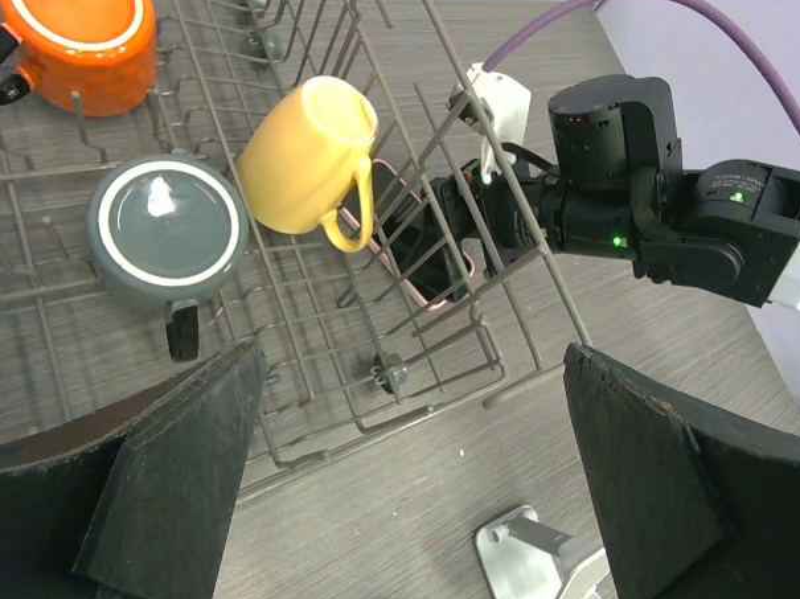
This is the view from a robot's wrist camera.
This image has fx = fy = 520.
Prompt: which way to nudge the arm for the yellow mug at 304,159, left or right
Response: left

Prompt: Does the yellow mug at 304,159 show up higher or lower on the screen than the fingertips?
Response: higher

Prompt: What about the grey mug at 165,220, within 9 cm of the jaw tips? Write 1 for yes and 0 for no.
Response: 0

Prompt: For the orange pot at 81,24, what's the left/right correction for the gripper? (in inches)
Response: left: 8.1

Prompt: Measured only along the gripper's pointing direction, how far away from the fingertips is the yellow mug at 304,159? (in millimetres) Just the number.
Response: 201

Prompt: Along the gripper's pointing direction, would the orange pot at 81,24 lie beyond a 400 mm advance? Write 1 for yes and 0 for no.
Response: 0

